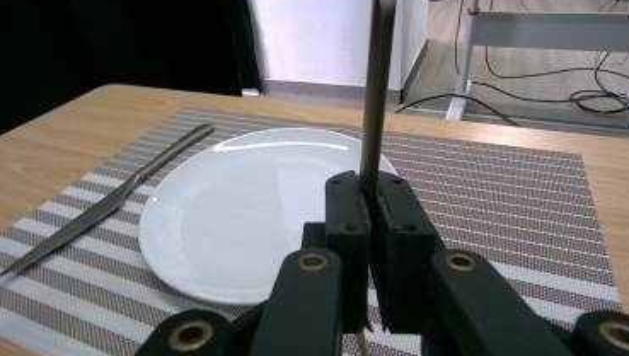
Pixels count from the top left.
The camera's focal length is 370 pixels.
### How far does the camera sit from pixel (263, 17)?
184.3 cm.

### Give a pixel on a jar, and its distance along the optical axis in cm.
I can't tell, because I don't see any jar.

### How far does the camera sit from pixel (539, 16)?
144.4 cm.

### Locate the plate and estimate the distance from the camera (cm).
(234, 208), 30.4 cm

